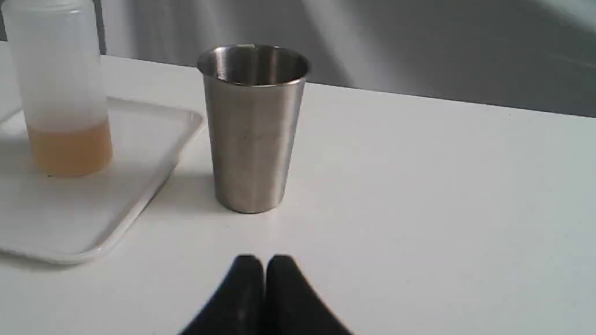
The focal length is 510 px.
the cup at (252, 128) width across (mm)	74
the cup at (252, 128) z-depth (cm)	41.1
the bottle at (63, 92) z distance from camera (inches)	17.1
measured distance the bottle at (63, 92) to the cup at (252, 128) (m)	0.164
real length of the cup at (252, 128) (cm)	14.9
